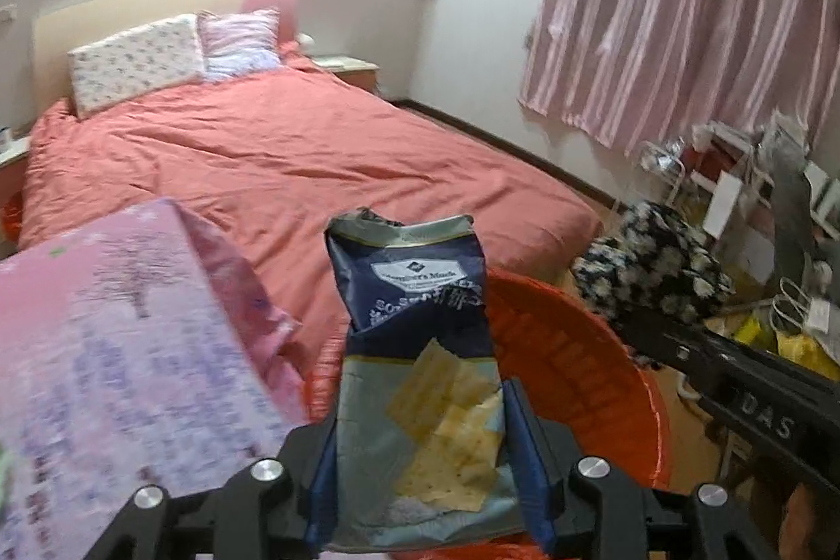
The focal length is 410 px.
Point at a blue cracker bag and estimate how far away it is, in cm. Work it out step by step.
Location: (417, 351)
Edges: (341, 381), (499, 378)
Apparent size = √((499 - 341)² + (381 - 378)²) = 158 px
Physical size ≈ 4.2 cm
Distance = focal length × physical size / apparent size = 410 × 4.2 / 158 = 10.9 cm
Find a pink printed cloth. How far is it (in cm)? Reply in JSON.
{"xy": [100, 365], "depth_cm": 21.8}
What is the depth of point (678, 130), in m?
1.745
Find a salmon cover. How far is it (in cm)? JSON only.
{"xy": [275, 173], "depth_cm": 101.3}
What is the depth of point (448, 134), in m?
1.407
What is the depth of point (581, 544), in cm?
6.4
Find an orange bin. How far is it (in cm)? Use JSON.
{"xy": [574, 351], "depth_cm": 38.5}
